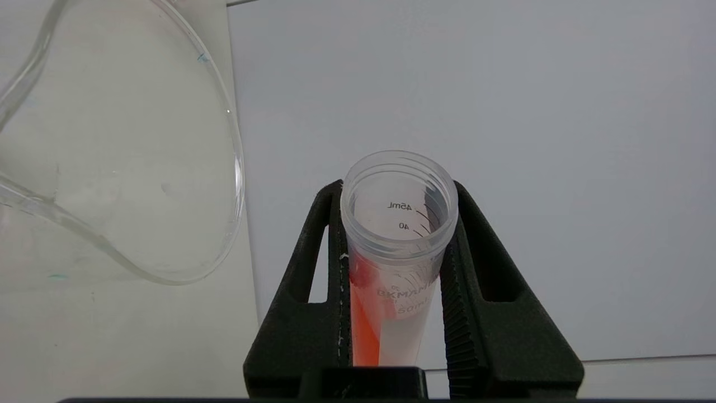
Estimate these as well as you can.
Point x=24, y=331 is it farther from camera than point x=277, y=174? Answer: no
Not the pixel distance, the real one: how far is point x=277, y=174 from point x=655, y=220? Roughly is fine. Use a full sentence. Answer: The straight-line distance between point x=277, y=174 and point x=655, y=220 is 0.36 metres.
How far back from point x=410, y=193 is point x=231, y=106 along the optical axis? Roughly is fine. Use a full sentence. Answer: Taking point x=410, y=193 as the reference, point x=231, y=106 is farther away by 0.25 metres.
From the camera, how far is point x=585, y=69? Roughly is fine. Use a full sentence. Answer: Point x=585, y=69 is at a depth of 0.33 metres.
Estimate how far from the lens point x=655, y=220 is. Roughly is fine. Use a full sentence. Answer: Point x=655, y=220 sits 0.32 metres from the camera.
what is distance between point x=585, y=69 and point x=24, y=331
Roughly is fine. Use a full sentence. Answer: The 3D distance between point x=585, y=69 and point x=24, y=331 comes to 0.43 metres.
I need to know: is point x=537, y=232 over 0.44 metres from the camera? Answer: no
